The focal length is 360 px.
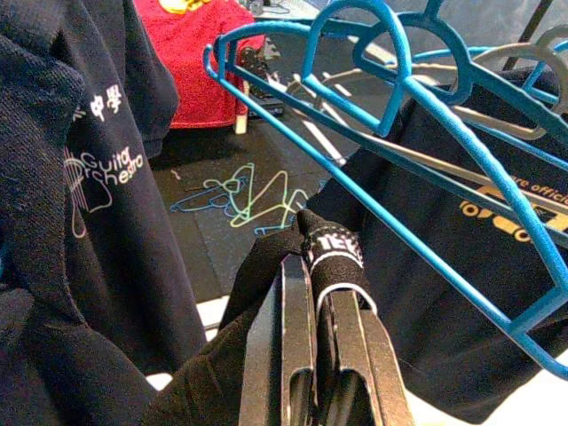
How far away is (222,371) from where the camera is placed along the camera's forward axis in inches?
4.15

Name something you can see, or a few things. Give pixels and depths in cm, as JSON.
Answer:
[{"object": "black garment", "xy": [333, 253], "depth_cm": 9.6}]

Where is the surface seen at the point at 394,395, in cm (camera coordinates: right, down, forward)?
(1.8, 3.2, 6.2)

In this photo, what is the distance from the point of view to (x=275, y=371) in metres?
0.064

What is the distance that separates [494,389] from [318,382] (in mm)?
730

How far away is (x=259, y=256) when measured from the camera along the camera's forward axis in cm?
11.3

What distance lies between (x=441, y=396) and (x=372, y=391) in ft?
2.516

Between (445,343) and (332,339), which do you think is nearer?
(332,339)

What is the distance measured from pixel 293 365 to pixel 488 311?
12.4 cm

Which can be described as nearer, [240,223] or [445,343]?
[445,343]

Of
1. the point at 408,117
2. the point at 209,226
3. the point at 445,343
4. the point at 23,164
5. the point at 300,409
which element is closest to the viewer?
the point at 300,409

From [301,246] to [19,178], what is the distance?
0.478 ft

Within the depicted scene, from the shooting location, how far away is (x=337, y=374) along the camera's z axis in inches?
2.51

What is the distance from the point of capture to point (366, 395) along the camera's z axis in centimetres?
6.2

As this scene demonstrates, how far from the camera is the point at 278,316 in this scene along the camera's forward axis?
0.076 meters

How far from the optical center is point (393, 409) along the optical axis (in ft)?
0.207

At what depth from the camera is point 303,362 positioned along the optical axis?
63 millimetres

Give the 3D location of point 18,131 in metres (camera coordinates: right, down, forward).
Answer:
(-0.122, -0.036, 0.160)
